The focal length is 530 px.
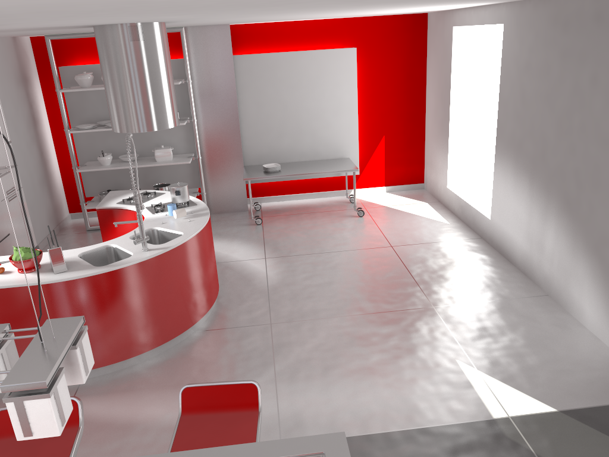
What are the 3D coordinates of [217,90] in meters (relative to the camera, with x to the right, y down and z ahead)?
(-1.18, -1.89, 7.22)

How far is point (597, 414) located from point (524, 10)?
357 centimetres

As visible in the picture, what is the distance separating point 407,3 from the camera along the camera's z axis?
13.4 ft

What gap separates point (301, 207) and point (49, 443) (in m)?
5.72

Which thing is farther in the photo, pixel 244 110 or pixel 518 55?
pixel 244 110

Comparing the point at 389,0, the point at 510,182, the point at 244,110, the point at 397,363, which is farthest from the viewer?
the point at 244,110

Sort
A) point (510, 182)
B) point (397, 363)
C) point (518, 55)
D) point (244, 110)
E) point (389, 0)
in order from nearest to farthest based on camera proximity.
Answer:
point (389, 0) < point (397, 363) < point (518, 55) < point (510, 182) < point (244, 110)

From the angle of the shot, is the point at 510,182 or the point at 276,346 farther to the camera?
the point at 510,182

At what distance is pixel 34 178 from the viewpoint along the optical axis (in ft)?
22.4

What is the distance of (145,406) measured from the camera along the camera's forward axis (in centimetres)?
376

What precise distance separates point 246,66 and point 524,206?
4100 millimetres

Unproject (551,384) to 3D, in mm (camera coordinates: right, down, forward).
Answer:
(1745, 1105, 3733)

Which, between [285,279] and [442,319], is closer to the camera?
[442,319]

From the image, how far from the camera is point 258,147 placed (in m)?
7.61

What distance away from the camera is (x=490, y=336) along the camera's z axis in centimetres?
435

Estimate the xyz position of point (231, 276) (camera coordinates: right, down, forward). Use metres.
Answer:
(-0.79, 0.52, 5.74)

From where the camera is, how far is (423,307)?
4852 millimetres

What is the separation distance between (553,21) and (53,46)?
20.3 ft

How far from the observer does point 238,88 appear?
24.0 ft

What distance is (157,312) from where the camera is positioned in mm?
4247

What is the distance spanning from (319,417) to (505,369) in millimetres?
1463

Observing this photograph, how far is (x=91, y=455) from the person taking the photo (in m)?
3.35

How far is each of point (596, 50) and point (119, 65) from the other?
3918 mm
